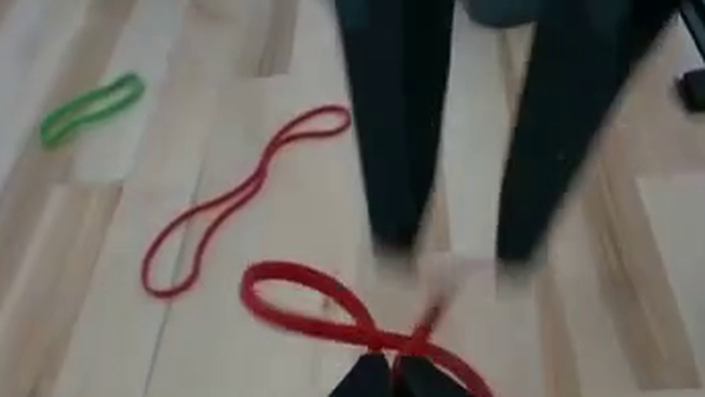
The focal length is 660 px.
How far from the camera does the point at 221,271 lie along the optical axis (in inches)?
12.35

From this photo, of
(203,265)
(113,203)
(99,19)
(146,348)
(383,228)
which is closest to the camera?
(383,228)

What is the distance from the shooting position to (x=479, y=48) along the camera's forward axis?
1.333 feet

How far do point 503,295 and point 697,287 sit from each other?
0.253 ft

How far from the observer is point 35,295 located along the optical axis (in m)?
0.322

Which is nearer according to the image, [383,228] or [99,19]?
[383,228]

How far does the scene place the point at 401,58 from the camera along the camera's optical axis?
0.112 metres

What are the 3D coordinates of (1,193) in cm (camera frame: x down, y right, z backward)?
(-0.3, -20.6, -38.4)

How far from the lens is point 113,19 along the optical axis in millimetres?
511

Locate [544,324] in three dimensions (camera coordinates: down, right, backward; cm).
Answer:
(5.1, 7.8, -26.6)

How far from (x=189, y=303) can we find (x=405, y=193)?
21.7 centimetres

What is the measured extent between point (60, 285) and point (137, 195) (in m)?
0.065

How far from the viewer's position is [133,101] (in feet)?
1.406

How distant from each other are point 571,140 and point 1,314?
30.6cm

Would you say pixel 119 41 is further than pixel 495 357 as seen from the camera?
Yes

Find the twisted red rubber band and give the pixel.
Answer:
[356,324]

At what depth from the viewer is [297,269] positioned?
30.4 centimetres

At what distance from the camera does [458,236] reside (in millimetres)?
306
